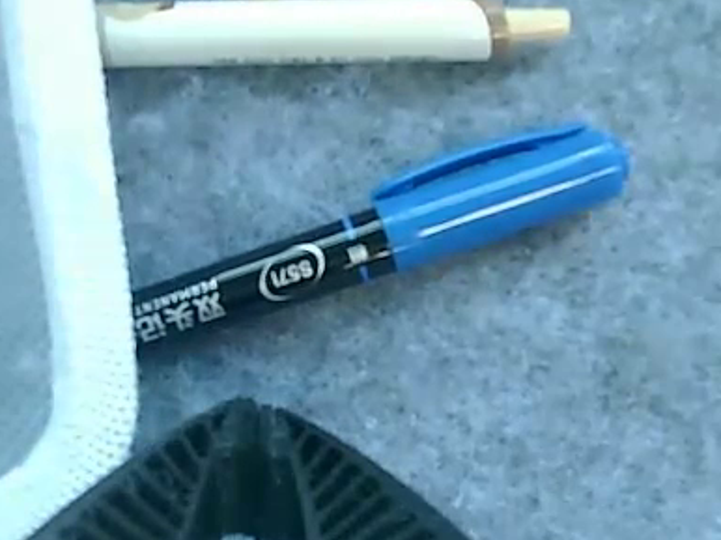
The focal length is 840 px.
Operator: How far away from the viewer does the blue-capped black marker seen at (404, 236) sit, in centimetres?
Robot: 13.4cm
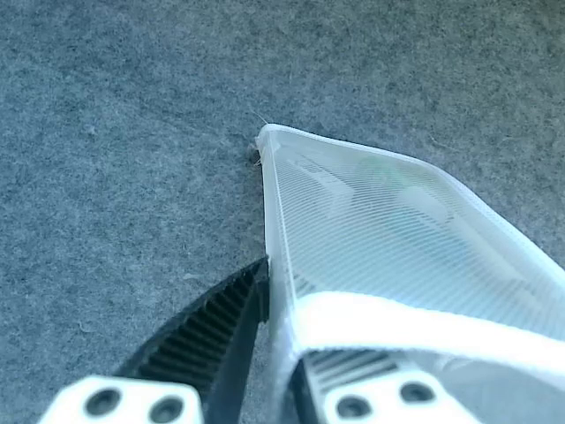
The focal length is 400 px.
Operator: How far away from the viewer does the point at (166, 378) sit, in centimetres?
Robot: 8.4cm
